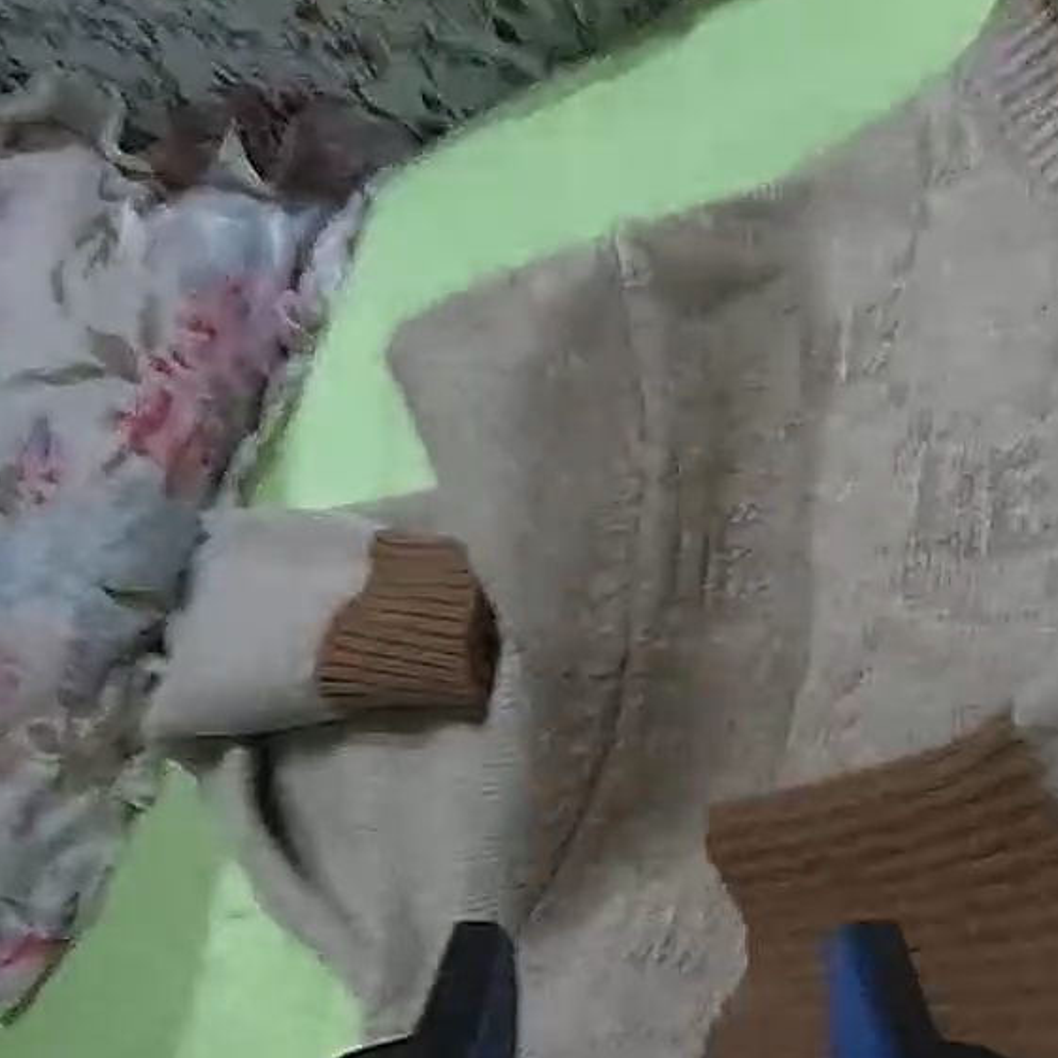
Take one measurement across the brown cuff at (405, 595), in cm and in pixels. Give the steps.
Real size ≈ 5.0 cm
Edge pixels: (404, 709), (407, 531)
Apparent size = √((407 − 404)² + (709 − 531)²) = 178 px
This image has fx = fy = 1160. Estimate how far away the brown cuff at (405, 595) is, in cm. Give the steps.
Distance from the camera = focal length × real size / apparent size = 1160 × 5.0 / 178 = 32.6 cm
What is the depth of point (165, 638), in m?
0.51
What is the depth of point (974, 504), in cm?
19.6
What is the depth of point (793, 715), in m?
0.22
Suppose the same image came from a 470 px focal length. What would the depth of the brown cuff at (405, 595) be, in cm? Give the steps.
Distance from the camera = focal length × real size / apparent size = 470 × 5.0 / 178 = 13.2 cm
